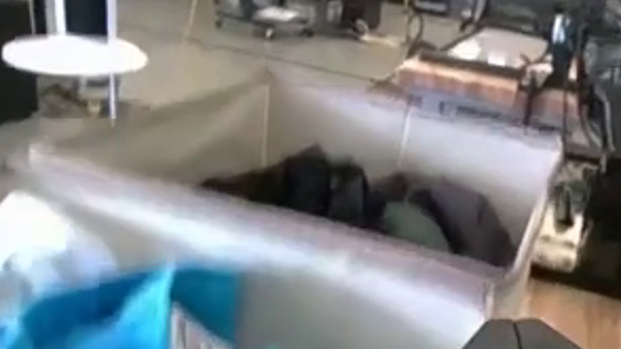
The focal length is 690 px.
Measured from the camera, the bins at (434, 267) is 32.9 centimeters away.
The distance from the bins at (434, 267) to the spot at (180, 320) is 12.2 centimeters.
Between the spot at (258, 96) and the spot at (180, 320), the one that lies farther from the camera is the spot at (258, 96).
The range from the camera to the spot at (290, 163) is 55.1 centimeters.
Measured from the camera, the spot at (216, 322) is 36.0 centimeters away.
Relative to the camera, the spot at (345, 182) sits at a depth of 54.6 centimeters.
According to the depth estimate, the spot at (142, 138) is 51.2 centimeters from the camera.
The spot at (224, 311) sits 36.4 centimeters from the camera.
